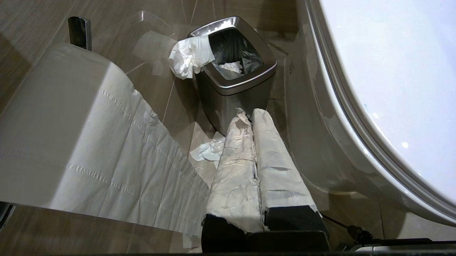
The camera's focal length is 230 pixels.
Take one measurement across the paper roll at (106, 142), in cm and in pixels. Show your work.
Actual span: about 10.4 cm
Edges: (93, 215), (120, 69)
Apparent span = sqrt((120 - 93)^2 + (215 - 69)^2) = 148 px
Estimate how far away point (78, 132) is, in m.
0.141
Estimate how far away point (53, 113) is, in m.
0.137
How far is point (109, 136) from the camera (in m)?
0.164
